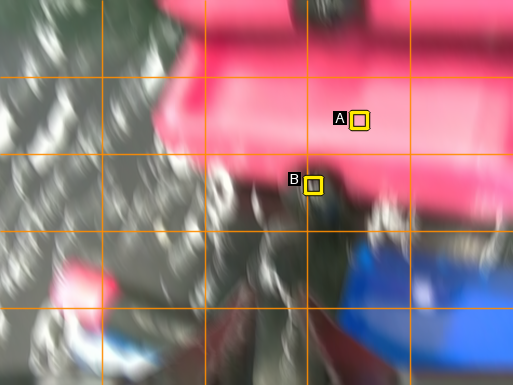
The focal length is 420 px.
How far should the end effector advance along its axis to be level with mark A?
11.5 centimetres.
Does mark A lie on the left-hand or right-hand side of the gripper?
Right.
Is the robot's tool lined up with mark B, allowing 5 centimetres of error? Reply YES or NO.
YES.
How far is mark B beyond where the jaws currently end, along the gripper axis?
6.8 centimetres.
